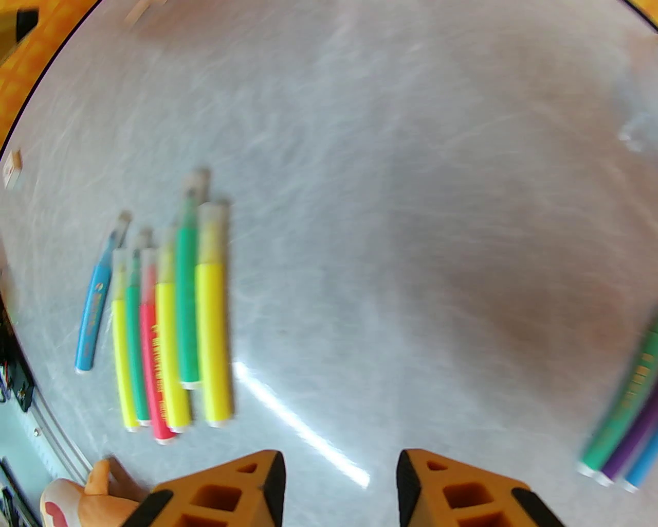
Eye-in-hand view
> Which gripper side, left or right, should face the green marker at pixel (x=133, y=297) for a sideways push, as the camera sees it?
Left
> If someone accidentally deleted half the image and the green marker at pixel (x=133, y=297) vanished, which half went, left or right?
Left
